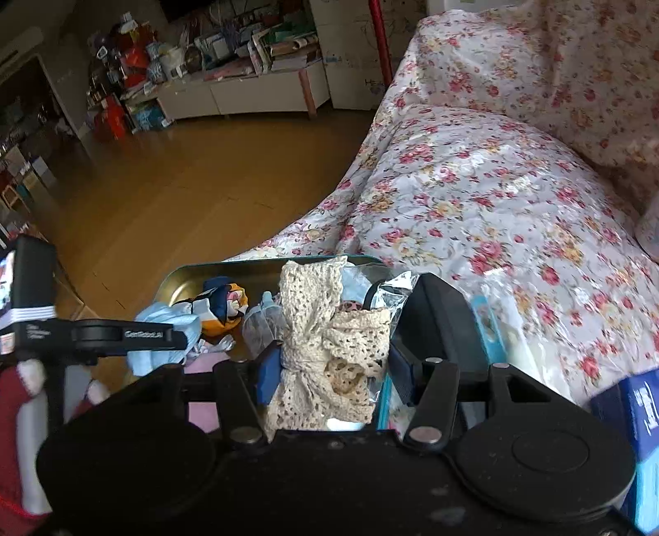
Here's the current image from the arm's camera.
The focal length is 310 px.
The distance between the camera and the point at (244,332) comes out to 27.2 centimetres.
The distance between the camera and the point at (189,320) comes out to 25.9 centimetres.
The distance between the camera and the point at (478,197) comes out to 35.4 centimetres.
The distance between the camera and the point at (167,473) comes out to 4.0 centimetres.
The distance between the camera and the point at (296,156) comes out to 122.9 centimetres.
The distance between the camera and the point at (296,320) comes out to 12.9 centimetres.
